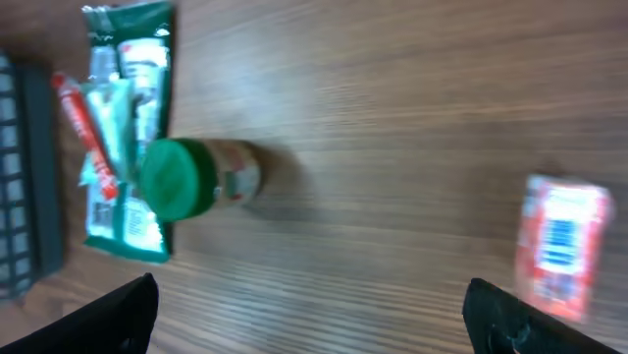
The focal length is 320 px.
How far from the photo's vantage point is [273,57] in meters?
0.29

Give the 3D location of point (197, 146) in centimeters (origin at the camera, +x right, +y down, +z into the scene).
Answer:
(-8.8, -2.4, 24.8)

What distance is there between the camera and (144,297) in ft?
0.29

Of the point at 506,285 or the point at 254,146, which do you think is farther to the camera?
the point at 254,146

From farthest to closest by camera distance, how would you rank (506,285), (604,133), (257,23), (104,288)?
(104,288)
(257,23)
(506,285)
(604,133)

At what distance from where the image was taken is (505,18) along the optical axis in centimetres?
21.1

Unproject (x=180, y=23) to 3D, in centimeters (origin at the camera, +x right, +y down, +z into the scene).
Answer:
(-13.9, -16.3, 33.6)

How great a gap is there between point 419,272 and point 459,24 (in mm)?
187

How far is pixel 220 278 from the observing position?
34.5cm

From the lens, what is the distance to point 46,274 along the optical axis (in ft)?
1.54

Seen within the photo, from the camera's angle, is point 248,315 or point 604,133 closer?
point 604,133

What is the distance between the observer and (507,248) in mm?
224

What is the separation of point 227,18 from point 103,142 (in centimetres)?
19.1

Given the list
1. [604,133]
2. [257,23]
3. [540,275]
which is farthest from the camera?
[257,23]

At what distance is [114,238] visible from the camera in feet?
1.29

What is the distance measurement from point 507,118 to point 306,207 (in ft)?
0.56

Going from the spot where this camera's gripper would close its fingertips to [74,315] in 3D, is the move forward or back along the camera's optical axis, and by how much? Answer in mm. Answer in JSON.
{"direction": "back", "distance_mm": 27}

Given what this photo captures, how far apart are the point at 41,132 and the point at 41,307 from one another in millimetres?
297

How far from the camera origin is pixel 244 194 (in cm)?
28.9

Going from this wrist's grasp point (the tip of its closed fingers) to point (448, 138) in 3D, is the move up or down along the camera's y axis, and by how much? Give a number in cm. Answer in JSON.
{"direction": "up", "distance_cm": 6.3}

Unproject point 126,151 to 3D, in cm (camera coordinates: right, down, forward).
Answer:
(-20.5, -2.7, 35.1)

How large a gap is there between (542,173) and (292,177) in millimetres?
190

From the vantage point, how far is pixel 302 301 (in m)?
0.30

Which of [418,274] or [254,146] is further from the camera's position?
[254,146]

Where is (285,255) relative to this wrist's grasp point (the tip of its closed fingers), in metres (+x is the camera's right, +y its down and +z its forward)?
(-0.025, 0.041, 0.211)

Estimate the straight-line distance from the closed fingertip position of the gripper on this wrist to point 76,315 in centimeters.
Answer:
5.7

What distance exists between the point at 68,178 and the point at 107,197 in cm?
16.3
